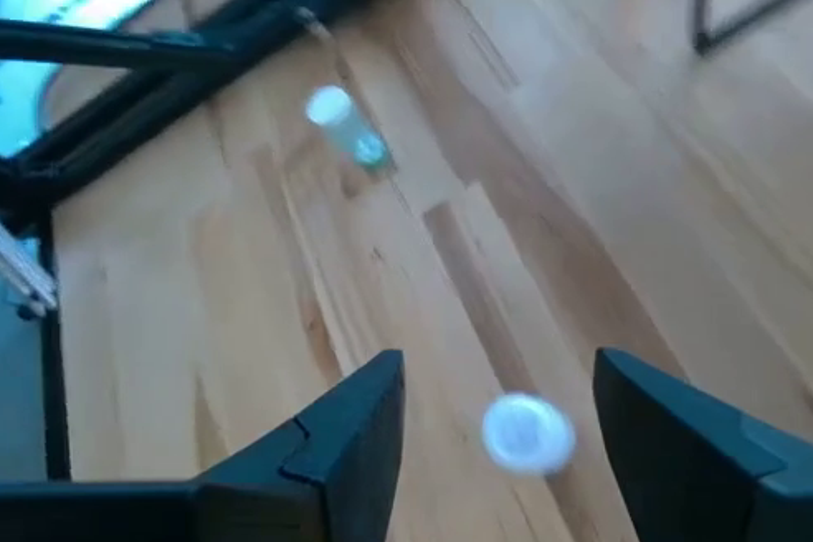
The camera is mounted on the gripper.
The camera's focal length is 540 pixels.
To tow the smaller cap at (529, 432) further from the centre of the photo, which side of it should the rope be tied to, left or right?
right
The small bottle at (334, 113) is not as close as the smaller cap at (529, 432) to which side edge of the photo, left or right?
right
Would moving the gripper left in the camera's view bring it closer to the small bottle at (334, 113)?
yes
